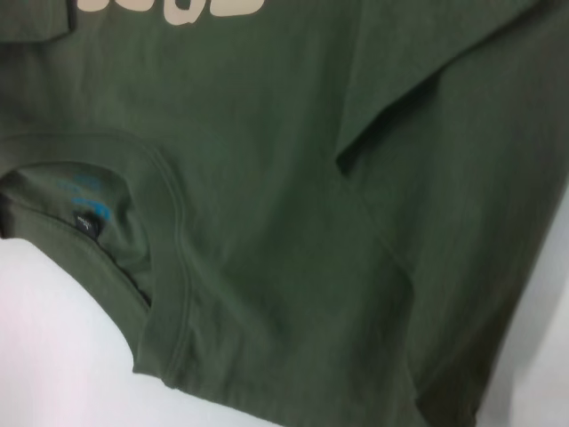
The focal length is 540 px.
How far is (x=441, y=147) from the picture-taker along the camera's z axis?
202 millimetres

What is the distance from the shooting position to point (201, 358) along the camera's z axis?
271 millimetres

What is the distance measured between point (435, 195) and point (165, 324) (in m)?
0.16

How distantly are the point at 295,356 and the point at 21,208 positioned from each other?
0.23m

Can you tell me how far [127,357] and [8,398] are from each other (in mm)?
131

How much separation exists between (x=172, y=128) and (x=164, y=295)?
0.09 metres

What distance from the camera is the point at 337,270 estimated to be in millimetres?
227

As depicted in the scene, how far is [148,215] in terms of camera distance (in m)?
0.30

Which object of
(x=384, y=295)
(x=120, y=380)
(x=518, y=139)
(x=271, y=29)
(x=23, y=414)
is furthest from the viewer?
(x=23, y=414)

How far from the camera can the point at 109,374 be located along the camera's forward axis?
313 millimetres

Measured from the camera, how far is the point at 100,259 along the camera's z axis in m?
0.32

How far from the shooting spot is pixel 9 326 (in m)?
0.38

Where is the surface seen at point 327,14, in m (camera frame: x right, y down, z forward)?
(0.016, -0.087, 0.235)

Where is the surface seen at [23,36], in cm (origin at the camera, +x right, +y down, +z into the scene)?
(-18.2, -12.2, 37.1)

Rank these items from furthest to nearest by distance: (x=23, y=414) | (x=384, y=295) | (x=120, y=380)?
(x=23, y=414)
(x=120, y=380)
(x=384, y=295)

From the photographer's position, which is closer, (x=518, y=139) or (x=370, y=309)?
(x=518, y=139)

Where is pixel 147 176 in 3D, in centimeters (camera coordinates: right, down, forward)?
(-7.9, -2.2, 29.8)

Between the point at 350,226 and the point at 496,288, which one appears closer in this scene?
the point at 496,288

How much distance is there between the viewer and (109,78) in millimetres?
322

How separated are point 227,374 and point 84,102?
189mm

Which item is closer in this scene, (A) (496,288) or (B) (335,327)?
(A) (496,288)

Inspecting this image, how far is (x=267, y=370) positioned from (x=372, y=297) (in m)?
0.07

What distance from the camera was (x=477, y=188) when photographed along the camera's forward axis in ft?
0.63
